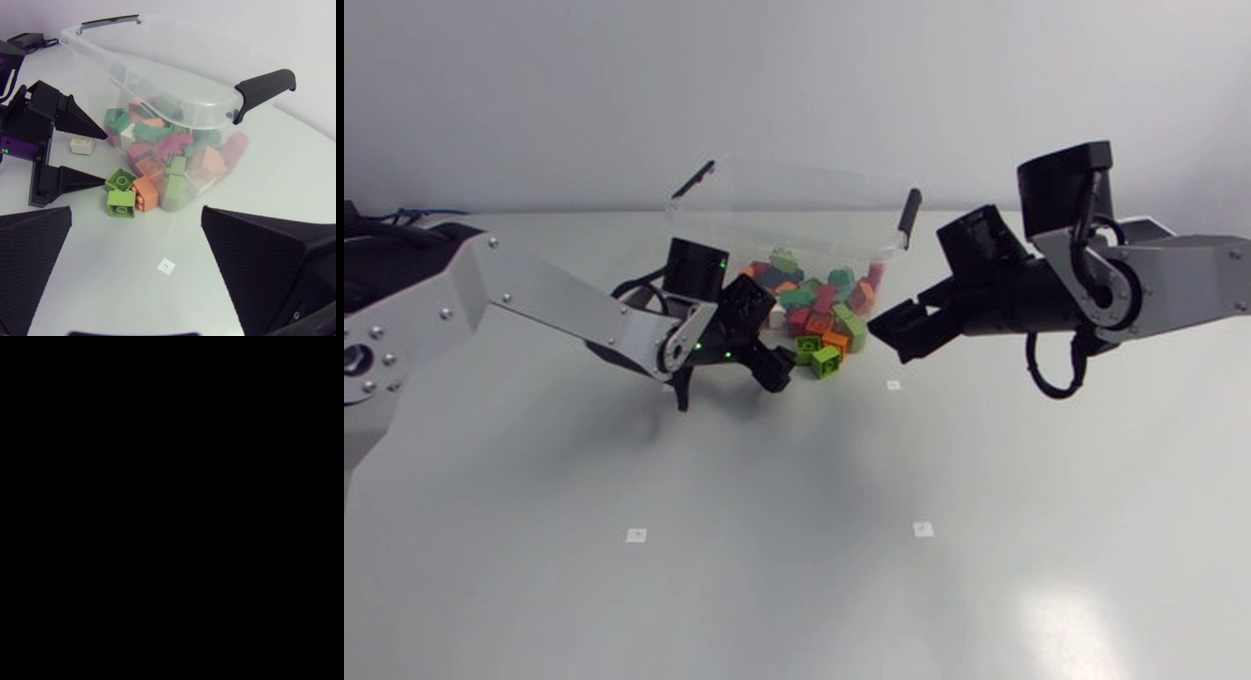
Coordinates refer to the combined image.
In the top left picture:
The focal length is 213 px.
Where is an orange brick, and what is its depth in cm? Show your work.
Location: (145, 192)
Edges: (141, 176), (149, 210)
Size in pixels = sqrt((149 - 141)^2 + (210 - 176)^2) = 35 px
True size ≈ 4.3 cm
Depth = focal length * true size / size in pixels = 213 * 4.3 / 35 = 26.2 cm
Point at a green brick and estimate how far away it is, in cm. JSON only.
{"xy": [121, 180], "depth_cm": 27.5}
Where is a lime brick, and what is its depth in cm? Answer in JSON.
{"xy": [121, 203], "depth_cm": 24.0}
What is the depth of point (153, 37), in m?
0.34
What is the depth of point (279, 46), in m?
0.36
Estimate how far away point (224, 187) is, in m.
0.29
